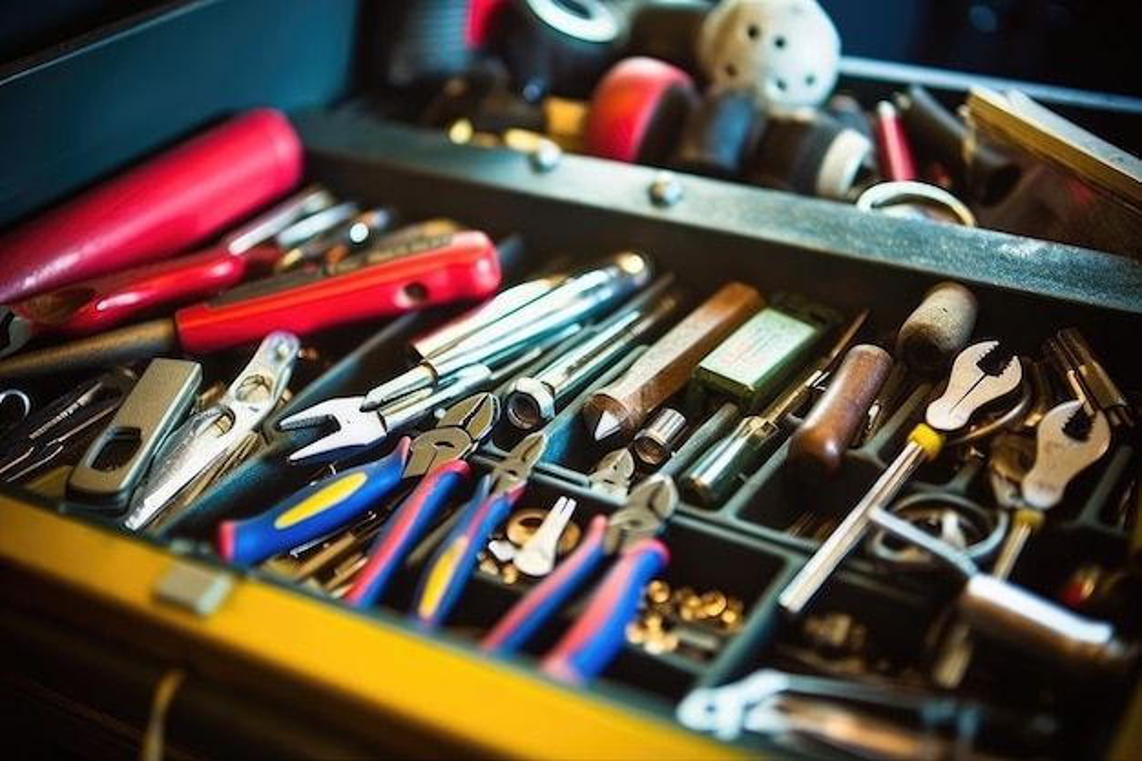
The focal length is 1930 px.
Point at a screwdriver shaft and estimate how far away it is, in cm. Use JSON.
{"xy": [858, 521], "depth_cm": 87.2}
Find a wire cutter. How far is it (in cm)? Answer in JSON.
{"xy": [371, 488], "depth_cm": 90.7}
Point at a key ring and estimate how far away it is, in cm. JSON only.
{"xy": [944, 526], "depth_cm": 85.5}
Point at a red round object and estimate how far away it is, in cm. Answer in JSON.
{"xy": [637, 110], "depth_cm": 118.4}
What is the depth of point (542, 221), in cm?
112.1
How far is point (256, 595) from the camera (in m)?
0.809
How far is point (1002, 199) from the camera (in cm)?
114.6
